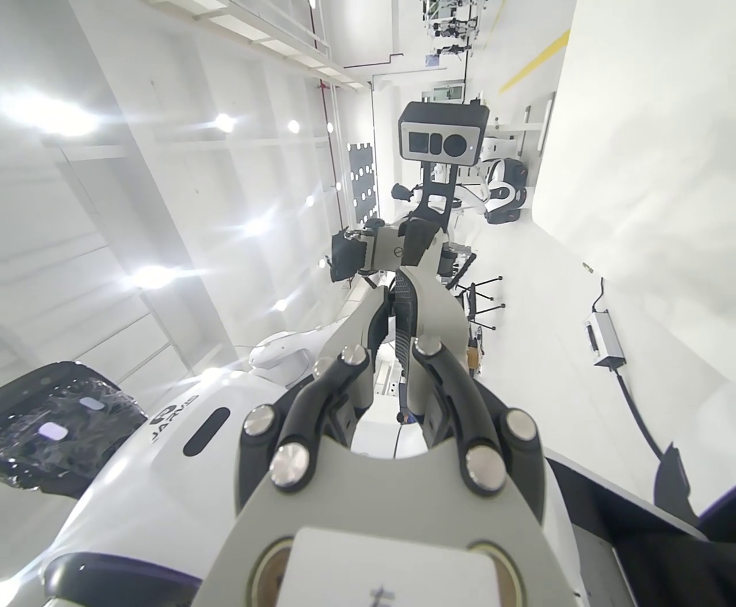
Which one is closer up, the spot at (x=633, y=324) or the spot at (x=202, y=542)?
The spot at (x=202, y=542)
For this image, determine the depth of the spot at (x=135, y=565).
275 millimeters
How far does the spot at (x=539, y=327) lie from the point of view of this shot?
2187 millimeters
